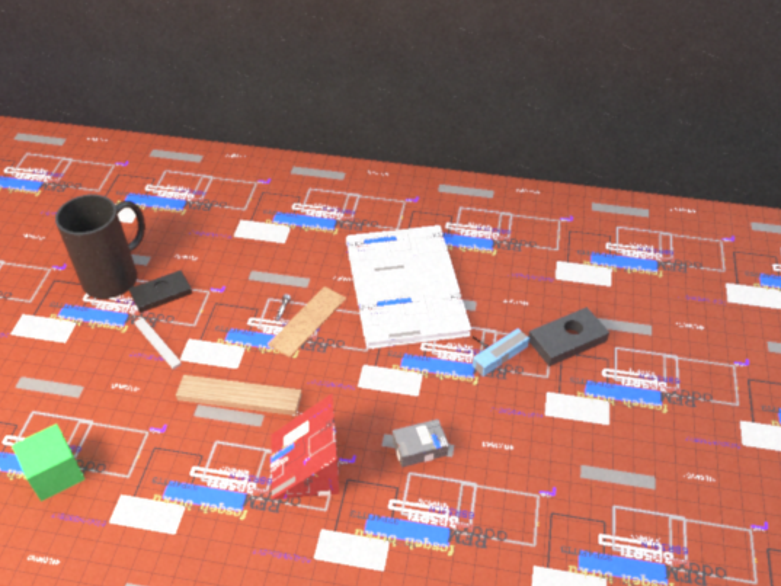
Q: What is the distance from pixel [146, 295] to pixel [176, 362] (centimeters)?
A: roughly 11 cm
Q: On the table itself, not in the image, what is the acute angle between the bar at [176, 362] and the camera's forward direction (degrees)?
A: roughly 40 degrees
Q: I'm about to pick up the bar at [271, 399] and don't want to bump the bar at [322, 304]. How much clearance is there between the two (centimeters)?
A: roughly 5 cm
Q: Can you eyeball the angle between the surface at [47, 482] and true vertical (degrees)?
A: roughly 0 degrees
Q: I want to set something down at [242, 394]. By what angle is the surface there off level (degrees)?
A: roughly 0 degrees
